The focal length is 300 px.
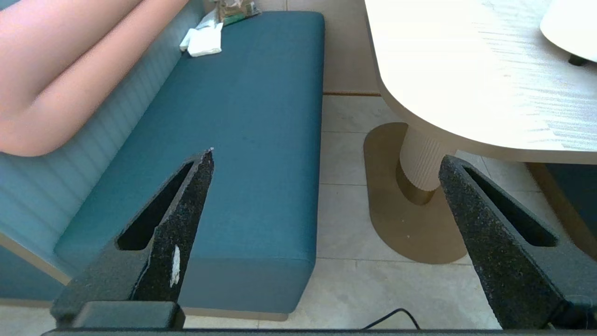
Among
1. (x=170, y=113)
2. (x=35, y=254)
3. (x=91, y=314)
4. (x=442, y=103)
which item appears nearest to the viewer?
(x=91, y=314)

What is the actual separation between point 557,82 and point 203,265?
2.097 feet

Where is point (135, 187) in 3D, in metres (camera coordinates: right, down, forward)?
(-0.362, 0.037, 0.674)

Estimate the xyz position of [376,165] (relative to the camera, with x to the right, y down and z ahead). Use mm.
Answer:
(319, -22, 1249)

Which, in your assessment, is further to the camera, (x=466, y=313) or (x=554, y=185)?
(x=554, y=185)

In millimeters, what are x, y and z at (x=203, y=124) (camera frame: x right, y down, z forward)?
(-253, -123, 804)

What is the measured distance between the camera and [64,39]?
0.579 m

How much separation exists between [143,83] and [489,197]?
3.178 ft

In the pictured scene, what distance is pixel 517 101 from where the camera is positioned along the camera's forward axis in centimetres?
39.4

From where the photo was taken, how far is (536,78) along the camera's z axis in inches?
16.80

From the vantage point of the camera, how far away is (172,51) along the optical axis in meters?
1.038

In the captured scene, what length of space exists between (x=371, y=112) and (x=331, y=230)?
685mm

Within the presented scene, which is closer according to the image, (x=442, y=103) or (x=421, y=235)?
(x=442, y=103)

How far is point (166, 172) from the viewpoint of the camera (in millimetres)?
697

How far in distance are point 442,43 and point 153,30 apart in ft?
2.309

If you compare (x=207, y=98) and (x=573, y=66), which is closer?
(x=573, y=66)

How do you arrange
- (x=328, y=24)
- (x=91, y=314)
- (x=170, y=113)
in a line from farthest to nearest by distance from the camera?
(x=328, y=24) → (x=170, y=113) → (x=91, y=314)

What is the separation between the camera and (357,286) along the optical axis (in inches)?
36.62

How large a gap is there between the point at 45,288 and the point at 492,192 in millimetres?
997

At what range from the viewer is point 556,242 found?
0.269ft

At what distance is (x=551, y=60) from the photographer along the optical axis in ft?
1.500

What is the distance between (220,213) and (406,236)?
0.689 meters

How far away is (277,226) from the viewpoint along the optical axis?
0.586 m
